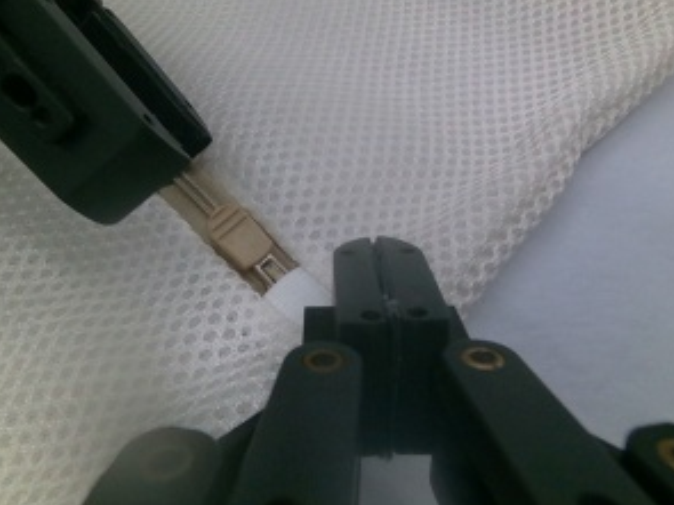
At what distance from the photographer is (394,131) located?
139mm

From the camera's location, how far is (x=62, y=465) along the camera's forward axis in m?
0.085

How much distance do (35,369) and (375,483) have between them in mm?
67

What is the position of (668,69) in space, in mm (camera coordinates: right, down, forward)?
(107, -59, 160)

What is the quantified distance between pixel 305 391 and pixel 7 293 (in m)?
0.073

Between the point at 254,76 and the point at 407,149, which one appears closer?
the point at 407,149

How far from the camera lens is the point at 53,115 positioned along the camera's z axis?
0.090 meters

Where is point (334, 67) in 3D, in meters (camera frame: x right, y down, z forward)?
(-0.001, -0.061, 0.162)

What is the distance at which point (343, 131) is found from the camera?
0.138 m

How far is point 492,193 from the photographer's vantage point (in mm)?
120

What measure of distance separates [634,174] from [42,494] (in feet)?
0.530

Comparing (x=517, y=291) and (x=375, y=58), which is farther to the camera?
(x=375, y=58)

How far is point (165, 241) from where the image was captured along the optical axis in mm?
108

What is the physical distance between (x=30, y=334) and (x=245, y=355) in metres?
0.043

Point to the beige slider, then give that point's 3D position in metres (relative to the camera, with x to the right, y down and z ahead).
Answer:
(236,238), at (-0.021, -0.003, 0.106)

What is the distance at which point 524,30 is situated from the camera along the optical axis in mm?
166

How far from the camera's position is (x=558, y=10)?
0.550ft

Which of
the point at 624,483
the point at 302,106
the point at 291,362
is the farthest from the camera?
the point at 302,106
